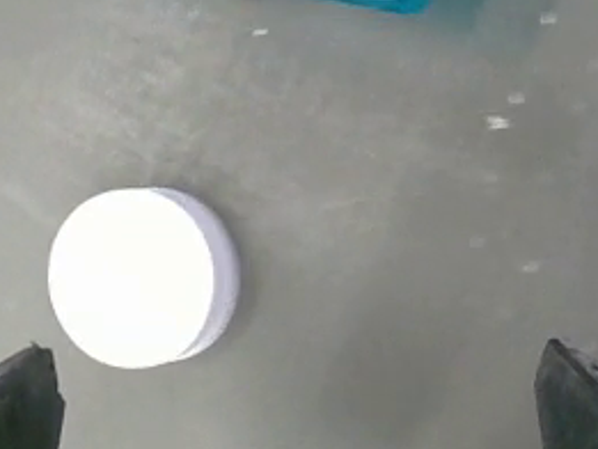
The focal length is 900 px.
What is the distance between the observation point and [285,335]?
19.5cm

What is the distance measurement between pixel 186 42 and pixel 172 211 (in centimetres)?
4.0

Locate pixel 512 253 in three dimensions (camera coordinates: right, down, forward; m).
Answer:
(0.042, 0.006, 0.178)

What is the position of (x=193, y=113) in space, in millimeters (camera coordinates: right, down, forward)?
(-23, -25, 202)

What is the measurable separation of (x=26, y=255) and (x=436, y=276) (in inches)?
3.96

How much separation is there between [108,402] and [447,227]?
0.296ft

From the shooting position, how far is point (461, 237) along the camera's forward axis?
0.181 m

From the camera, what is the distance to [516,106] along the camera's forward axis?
6.97 inches

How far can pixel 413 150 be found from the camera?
0.605 ft

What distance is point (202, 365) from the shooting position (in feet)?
0.665

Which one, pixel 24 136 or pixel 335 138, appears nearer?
pixel 335 138

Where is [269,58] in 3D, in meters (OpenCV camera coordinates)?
(-0.006, -0.036, 0.196)

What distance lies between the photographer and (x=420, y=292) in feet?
0.605

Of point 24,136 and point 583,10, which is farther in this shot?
point 24,136

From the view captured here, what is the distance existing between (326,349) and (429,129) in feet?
0.168

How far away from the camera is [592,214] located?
0.172 metres

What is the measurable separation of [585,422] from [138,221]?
106mm

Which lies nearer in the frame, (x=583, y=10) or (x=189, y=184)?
(x=583, y=10)

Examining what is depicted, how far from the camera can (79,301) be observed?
0.198 meters

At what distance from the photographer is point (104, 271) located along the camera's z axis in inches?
7.73

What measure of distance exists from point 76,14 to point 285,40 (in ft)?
0.175
